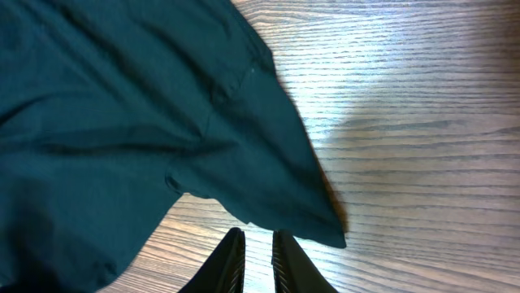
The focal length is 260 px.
How far away along the pointing direction is the black fabric near (149,115) from the gripper fingertips?
=> Counting only the direction the gripper points, the black fabric near (149,115) is ahead of the jaw tips by 18.5 centimeters.
Which way must you shift to be aligned with the black fabric near (149,115): left or right?
=> Aligning the TCP with the black fabric near (149,115) requires a shift to the left.
